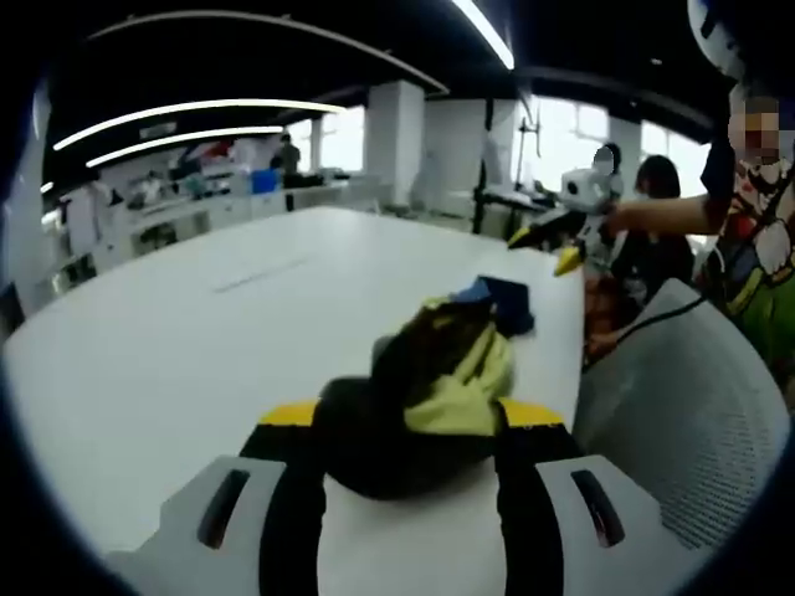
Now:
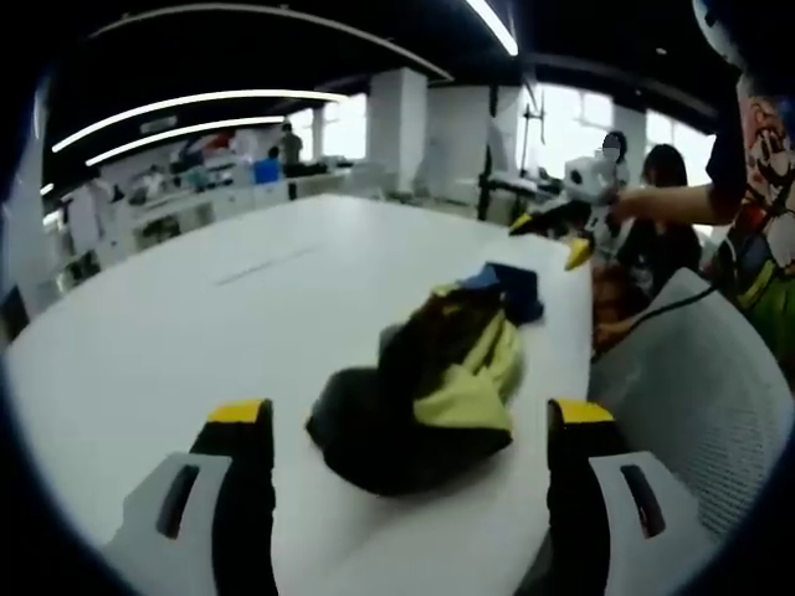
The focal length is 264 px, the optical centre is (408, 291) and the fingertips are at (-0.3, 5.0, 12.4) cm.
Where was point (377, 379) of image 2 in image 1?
[370, 388]
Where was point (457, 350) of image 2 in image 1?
[448, 361]
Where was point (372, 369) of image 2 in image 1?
[364, 378]
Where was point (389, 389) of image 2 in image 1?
[381, 397]
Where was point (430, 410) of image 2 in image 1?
[421, 418]
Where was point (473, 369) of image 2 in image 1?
[464, 379]
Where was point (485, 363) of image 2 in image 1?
[475, 373]
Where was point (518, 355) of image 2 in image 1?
[508, 366]
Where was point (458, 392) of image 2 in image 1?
[448, 402]
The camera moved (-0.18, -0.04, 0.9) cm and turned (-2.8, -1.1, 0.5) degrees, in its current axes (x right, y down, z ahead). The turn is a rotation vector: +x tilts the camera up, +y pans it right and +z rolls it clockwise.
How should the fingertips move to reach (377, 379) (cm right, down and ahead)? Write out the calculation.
Same point in image 1: (370, 388)
Lens distortion: small
Without the rotation = (370, 388) rotated by (2.8, 1.1, -0.5) degrees = (377, 374)
Disparity in y = 374 - 379 = -5 px, too small to triangulate
Depth ≈ 18.1 cm
Right of the camera ≈ -2.2 cm
Down from the camera ≈ 6.3 cm
Offset = (right, down, depth) - fingertips = (-2.2, 6.3, 18.1) - (-0.3, 5.0, 12.4) = (-1.9, 1.3, 5.7) cm
Would the fingertips close on that exact spot? no
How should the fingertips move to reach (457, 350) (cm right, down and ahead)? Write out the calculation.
Same point in image 1: (448, 361)
Lens distortion: small
Without the rotation = (448, 361) rotated by (2.8, 1.1, -0.5) degrees = (453, 347)
Disparity in x = 453 - 457 = -4 px, too small to triangulate
Depth ≈ 24.1 cm
Right of the camera ≈ 4.7 cm
Down from the camera ≈ 5.6 cm
Offset = (right, down, depth) - fingertips = (4.7, 5.6, 24.1) - (-0.3, 5.0, 12.4) = (5.0, 0.6, 11.7) cm
Would the fingertips close on that exact spot? no
